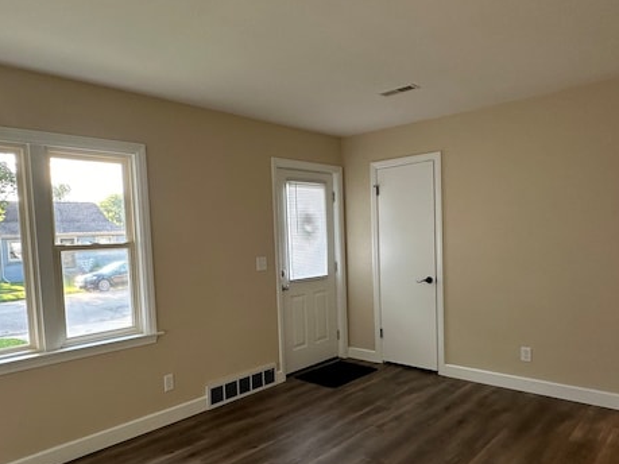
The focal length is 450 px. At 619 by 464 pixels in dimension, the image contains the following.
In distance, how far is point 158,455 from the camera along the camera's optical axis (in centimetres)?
283

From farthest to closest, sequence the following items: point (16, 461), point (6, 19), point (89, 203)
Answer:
1. point (89, 203)
2. point (16, 461)
3. point (6, 19)

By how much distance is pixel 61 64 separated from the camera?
8.77 ft

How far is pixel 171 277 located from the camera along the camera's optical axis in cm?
341

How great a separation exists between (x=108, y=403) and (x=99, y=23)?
238cm

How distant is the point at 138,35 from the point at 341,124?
8.05ft

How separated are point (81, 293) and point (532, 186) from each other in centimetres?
360

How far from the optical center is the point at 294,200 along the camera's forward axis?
4.62 metres

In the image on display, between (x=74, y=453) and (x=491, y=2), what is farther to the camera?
(x=74, y=453)

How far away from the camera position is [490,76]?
10.9 feet

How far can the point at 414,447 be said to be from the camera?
2928mm

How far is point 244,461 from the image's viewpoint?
8.99ft

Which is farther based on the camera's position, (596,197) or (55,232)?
(596,197)

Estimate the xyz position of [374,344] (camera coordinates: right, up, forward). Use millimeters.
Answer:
(699, -1244, 4918)

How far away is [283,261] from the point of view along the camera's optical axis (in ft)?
14.6

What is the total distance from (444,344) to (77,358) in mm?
3251

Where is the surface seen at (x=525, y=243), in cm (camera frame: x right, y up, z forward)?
(180, -11, 393)

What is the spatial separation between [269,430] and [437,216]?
252 cm

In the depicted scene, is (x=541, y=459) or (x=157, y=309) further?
(x=157, y=309)

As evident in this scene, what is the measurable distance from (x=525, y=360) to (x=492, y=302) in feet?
1.80

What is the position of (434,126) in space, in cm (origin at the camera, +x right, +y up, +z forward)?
(117, 98, 442)

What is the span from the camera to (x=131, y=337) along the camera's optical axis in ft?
10.2

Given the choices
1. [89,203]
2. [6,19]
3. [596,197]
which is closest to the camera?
[6,19]
